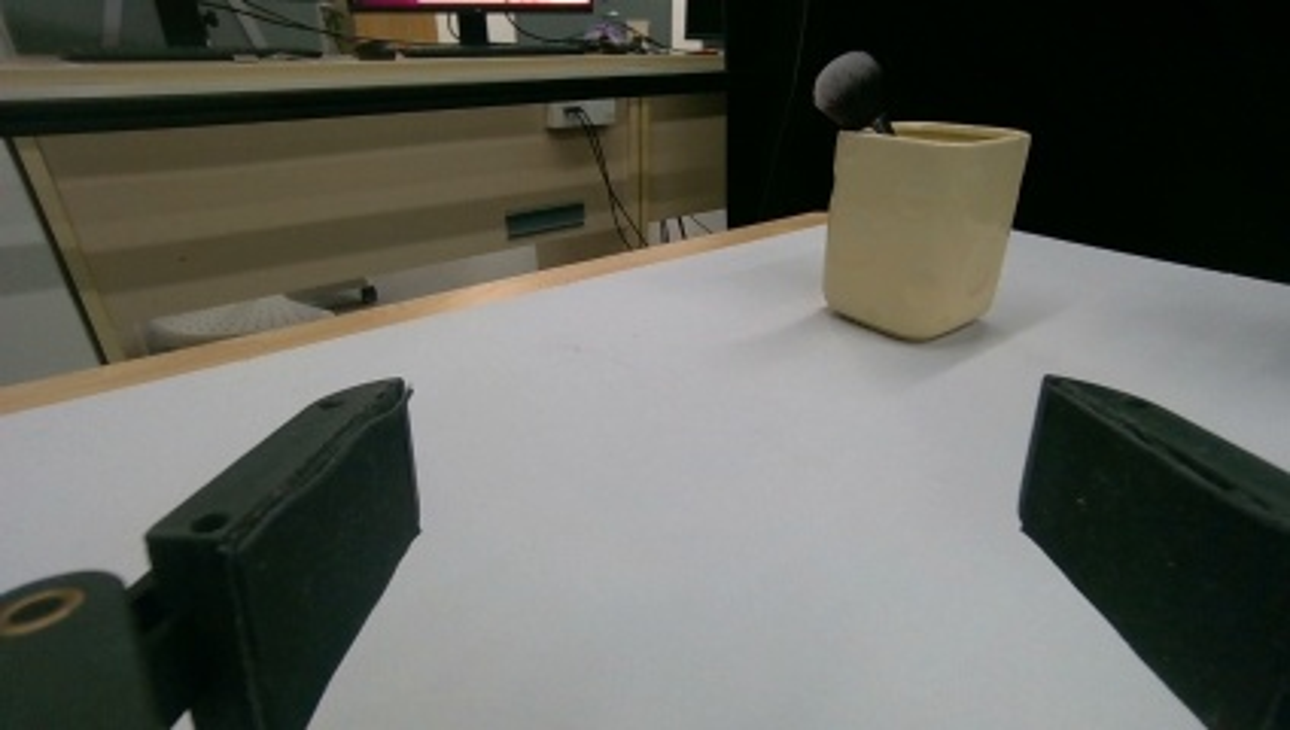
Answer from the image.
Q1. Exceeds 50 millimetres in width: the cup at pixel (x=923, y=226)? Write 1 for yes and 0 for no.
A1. 1

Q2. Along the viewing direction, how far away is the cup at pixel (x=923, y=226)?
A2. 34.2 centimetres

